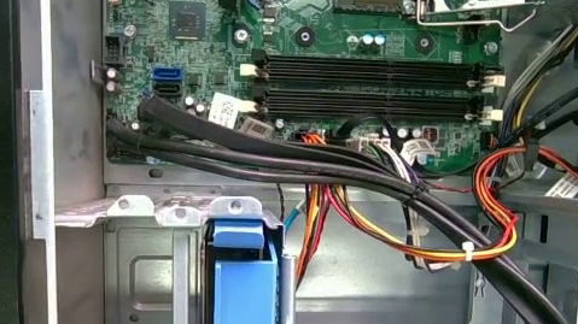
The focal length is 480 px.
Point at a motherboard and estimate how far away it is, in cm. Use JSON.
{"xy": [281, 22], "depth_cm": 29.0}
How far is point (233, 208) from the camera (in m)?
0.158
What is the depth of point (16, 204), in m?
0.137
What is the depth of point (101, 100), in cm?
28.6
